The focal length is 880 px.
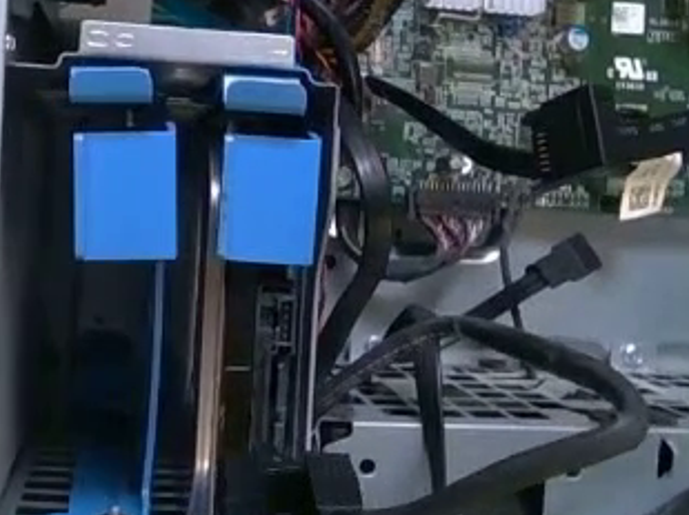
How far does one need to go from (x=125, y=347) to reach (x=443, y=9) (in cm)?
16.9

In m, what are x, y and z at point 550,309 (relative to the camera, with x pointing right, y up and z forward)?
(0.079, -0.020, 0.360)

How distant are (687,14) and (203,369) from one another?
0.256m

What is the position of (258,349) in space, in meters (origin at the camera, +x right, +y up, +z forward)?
(-0.019, -0.020, 0.187)

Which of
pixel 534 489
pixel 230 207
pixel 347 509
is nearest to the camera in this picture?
pixel 347 509

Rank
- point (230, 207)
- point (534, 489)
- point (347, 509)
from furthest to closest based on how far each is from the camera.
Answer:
point (534, 489)
point (230, 207)
point (347, 509)

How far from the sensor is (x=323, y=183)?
0.607ft

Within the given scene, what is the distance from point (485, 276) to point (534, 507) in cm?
10.6

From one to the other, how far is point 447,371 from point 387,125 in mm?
91

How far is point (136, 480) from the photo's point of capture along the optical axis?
0.236 metres

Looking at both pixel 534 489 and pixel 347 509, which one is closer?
pixel 347 509

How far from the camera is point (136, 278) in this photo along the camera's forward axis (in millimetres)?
313

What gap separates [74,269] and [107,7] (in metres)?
0.120

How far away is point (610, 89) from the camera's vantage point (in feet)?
1.136

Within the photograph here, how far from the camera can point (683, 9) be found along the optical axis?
350mm

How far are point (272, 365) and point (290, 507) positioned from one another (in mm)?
42

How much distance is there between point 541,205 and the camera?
344mm

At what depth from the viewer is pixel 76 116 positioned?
172 mm

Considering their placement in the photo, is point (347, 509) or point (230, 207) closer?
point (347, 509)

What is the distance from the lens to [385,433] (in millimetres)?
251

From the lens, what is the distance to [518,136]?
33.8 centimetres

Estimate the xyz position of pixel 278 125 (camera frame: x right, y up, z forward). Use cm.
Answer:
(-1.4, 2.8, 18.5)
